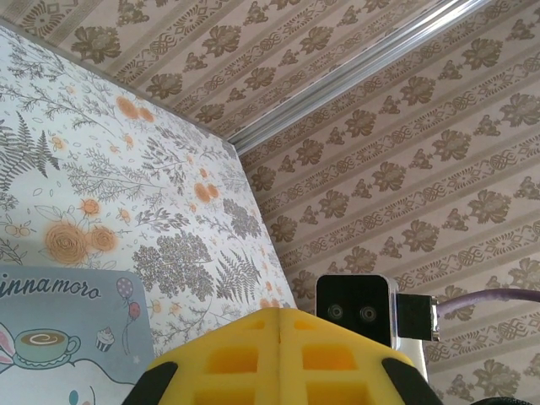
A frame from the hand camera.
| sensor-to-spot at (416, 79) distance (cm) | 71 |
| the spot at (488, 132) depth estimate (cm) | 64 |
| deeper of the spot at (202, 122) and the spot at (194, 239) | spot at (202, 122) |
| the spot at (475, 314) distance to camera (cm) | 61 |
